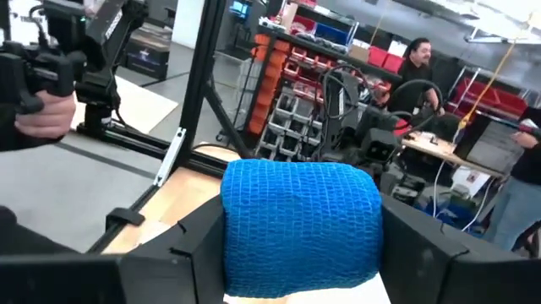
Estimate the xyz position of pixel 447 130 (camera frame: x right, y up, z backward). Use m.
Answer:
(1.575, 0.200, -2.435)

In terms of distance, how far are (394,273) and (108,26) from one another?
704 mm

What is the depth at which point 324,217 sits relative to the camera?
3.25 inches

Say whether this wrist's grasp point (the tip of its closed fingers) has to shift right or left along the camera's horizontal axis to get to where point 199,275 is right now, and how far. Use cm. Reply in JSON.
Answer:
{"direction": "left", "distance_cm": 2.8}

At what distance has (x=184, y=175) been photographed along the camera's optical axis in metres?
0.67

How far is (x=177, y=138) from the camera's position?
0.65 metres

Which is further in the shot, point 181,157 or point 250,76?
point 250,76

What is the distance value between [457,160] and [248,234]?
7.939ft

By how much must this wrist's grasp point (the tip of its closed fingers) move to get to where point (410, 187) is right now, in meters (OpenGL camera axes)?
(0.229, -0.042, -0.362)

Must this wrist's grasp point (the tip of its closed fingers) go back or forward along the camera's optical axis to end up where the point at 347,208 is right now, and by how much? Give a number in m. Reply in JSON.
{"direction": "back", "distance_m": 0.025}

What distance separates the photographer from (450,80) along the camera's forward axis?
12.280 feet

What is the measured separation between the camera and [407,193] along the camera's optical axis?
0.48 metres

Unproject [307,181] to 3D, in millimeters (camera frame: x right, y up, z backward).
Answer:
(12, -9, -89)

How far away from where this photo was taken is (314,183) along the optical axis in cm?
8.9

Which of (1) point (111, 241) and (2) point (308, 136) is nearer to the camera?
(1) point (111, 241)

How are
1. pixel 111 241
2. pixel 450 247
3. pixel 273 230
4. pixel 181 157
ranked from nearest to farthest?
pixel 450 247, pixel 273 230, pixel 111 241, pixel 181 157

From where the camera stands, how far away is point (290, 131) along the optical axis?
2.20 metres

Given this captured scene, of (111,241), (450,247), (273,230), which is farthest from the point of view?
(111,241)

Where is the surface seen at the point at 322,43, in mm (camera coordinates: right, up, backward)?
(378, 813, -2030)

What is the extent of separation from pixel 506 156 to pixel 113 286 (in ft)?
9.05

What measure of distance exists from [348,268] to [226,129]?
1.993ft

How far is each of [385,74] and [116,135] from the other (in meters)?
1.82

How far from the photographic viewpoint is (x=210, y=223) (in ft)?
0.24

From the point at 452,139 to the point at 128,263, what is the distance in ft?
9.18

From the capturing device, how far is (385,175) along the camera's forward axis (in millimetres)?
438

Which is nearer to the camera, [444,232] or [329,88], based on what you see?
[444,232]

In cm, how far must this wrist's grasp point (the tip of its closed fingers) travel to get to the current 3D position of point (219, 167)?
63.3
